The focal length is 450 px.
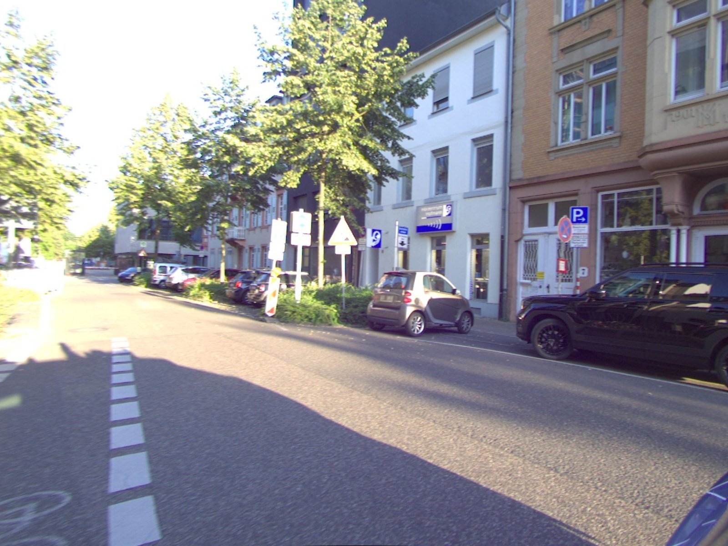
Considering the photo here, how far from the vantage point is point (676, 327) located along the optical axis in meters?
6.82

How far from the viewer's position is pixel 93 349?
25.0 ft

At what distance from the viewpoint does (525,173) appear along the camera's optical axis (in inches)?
584

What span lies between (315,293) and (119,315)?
5.64 metres

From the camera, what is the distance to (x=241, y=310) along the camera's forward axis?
1575 centimetres

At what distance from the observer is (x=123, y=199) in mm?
31228

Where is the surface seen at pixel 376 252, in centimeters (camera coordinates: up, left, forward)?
(99, -60, 2232)

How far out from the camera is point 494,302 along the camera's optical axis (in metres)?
15.7

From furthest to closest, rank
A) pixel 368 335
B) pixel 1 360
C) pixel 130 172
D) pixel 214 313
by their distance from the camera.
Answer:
pixel 130 172, pixel 214 313, pixel 368 335, pixel 1 360

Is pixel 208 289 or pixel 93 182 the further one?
pixel 208 289

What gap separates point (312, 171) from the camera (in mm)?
16221

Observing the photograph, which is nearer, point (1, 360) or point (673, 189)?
point (1, 360)

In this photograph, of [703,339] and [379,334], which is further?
[379,334]

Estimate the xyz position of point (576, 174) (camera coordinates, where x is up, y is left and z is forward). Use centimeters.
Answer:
(279, -627, 1340)

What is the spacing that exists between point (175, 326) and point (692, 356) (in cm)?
1004

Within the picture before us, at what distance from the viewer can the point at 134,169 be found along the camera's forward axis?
31.4 meters

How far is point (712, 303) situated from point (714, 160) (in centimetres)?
505

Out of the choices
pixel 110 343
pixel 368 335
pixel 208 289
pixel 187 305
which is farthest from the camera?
pixel 208 289

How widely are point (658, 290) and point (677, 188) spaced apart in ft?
16.2

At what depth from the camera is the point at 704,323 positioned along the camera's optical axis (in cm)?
647

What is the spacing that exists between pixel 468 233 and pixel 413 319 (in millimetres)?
7209

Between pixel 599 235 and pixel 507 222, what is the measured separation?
311cm

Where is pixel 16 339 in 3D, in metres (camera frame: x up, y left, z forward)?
(-1.21, 6.60, 8.50)
